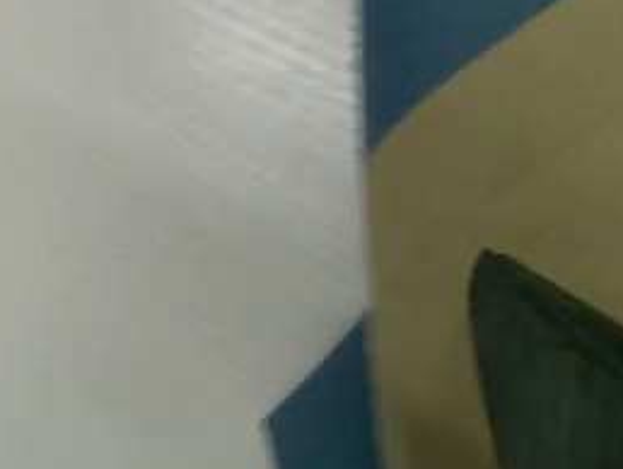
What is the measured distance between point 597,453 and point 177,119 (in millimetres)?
217

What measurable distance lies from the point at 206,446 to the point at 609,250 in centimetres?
14.2

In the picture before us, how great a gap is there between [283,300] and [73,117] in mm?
96

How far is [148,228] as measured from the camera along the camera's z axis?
0.30 metres

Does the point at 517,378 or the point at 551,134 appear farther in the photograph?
the point at 551,134

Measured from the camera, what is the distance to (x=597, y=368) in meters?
0.10

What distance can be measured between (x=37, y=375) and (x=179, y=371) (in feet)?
0.17

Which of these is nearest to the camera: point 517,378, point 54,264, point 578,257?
point 517,378

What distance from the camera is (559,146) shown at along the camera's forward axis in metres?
0.20

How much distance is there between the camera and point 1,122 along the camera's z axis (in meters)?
0.32

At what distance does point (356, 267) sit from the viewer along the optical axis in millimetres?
276

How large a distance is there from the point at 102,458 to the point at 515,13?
0.19 m

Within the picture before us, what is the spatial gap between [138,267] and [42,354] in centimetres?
4.6

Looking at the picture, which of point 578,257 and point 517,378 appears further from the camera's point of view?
point 578,257

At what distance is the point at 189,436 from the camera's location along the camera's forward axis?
293mm

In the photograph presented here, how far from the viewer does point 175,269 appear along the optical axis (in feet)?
0.97

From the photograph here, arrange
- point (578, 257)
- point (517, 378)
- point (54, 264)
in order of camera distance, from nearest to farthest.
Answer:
point (517, 378) < point (578, 257) < point (54, 264)

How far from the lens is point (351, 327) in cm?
27.1

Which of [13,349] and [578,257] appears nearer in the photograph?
[578,257]

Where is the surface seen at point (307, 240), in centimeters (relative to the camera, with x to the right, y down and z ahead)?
(-0.1, 0.1, 28.0)

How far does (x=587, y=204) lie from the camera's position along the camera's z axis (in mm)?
202

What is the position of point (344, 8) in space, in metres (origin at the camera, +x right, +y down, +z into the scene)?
(0.009, -0.065, 0.273)

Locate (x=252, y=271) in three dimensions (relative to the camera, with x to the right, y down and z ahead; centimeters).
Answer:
(-1.8, 1.1, 28.6)
